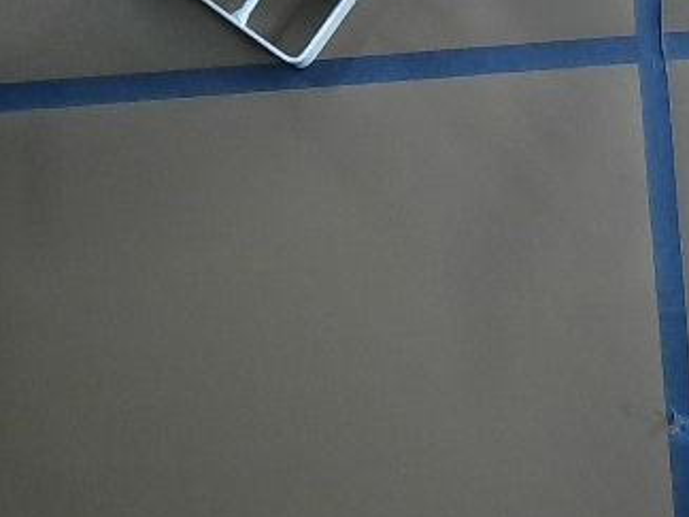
> For the log: distance between the spot at pixel (x=311, y=330) and the spot at pixel (x=69, y=64) (mm)? Format: JSON
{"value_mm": 125}
> Work out how far the spot at pixel (x=126, y=469) is from the camera's viewpoint. I need it in mm. Format: JSON
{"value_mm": 360}
> Guess how far the spot at pixel (x=69, y=64) is from the lens. I need it in mm. Format: JSON
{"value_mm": 356}
> Quick one: depth of the spot at pixel (x=247, y=462) (mm)? Format: JSON
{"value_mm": 355}
> Estimate the distance from the camera to the spot at pixel (x=515, y=449). I need it in mm. Format: JSON
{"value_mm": 345}
> Distance between the spot at pixel (x=126, y=469) and the spot at pixel (x=247, y=462) please
I need it in mm. Format: JSON
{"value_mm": 42}
